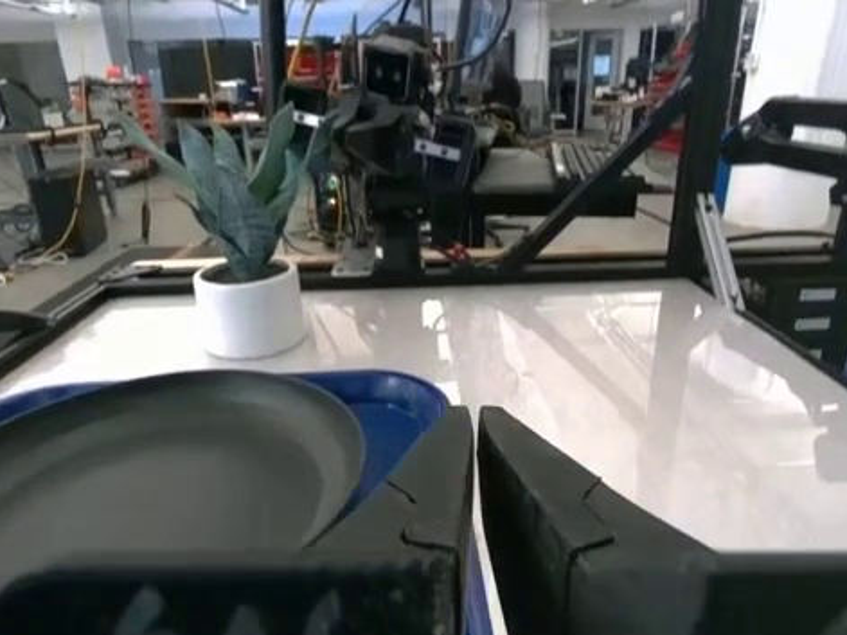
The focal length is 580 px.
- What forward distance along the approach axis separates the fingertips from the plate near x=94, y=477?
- Roughly 22.5 cm ahead of the tips.
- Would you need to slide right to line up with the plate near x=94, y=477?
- nope
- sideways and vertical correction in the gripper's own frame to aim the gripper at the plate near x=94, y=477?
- Move 22.5 cm to the left and 16.4 cm down.
